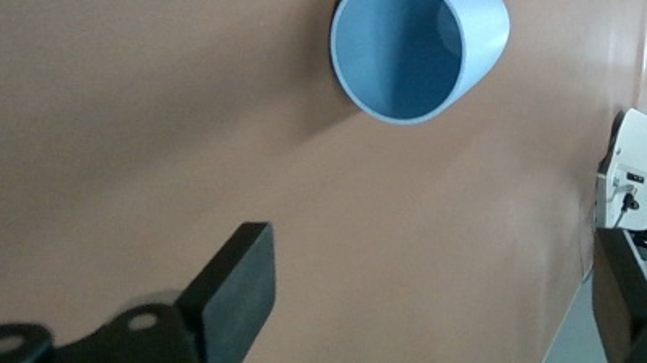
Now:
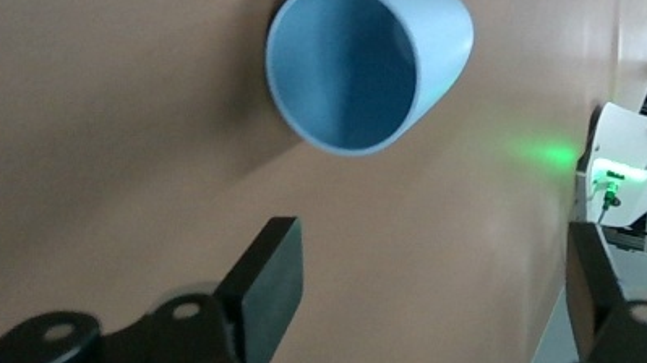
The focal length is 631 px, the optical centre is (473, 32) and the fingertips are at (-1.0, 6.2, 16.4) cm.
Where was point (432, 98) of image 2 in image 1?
[473, 78]
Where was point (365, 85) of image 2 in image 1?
[415, 64]
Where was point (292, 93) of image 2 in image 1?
[352, 68]
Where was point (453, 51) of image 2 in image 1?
[492, 40]
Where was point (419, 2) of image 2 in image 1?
out of view
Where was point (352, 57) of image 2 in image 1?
[405, 39]
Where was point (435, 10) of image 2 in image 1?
[478, 2]
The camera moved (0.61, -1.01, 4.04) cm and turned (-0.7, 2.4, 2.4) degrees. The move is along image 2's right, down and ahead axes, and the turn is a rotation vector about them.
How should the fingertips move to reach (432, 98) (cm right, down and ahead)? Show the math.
Match in image 1: (473, 78)
Lens distortion: small
Without the rotation = (473, 78) rotated by (0.7, -2.4, -2.4) degrees = (448, 71)
Disparity in y = 71 - 98 = -27 px
Pixels from centre = 71 - 32 = 39 px
Depth = (focal length × move down - pixels from centre × move ahead) / disparity = (631 × (-1.01) - 39 × 4.04) / (-27) = (-637.31 - 157.56) / (-27) = -794.87 / (-27) = 29.4 cm
Right of the camera = (x - centre x) × depth / focal length = (432 - 473) × 29.4 / 631 = -1.9 cm
Down from the camera = (y - centre y) × depth / focal length = (98 - 32) × 29.4 / 631 = 3.1 cm
Offset = (right, down, depth) - fingertips = (-1.9, 3.1, 29.4) - (-1.0, 6.2, 16.4) = (-0.9, -3.1, 13.0) cm
Between the fingers? no
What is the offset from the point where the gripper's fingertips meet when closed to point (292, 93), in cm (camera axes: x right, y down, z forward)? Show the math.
Match in image 1: (352, 68)
Lens distortion: small
Without the rotation = (352, 68) rotated by (0.7, -2.4, -2.4) degrees = (326, 66)
Disparity in x = 326 - 292 = 34 px
Pixels from centre = 326 - 473 = -147 px
Depth = (focal length × move right - pixels from centre × move ahead) / disparity = (631 × 0.61 - (-147) × 4.04) / 34 = (384.91 - (-593.88)) / 34 = 978.79 / 34 = 28.8 cm
Right of the camera = (x - centre x) × depth / focal length = (292 - 473) × 28.8 / 631 = -8.3 cm
Down from the camera = (y - centre y) × depth / focal length = (93 - 32) × 28.8 / 631 = 2.8 cm
Offset = (right, down, depth) - fingertips = (-8.3, 2.8, 28.8) - (-1.0, 6.2, 16.4) = (-7.3, -3.4, 12.4) cm
Between the fingers? no
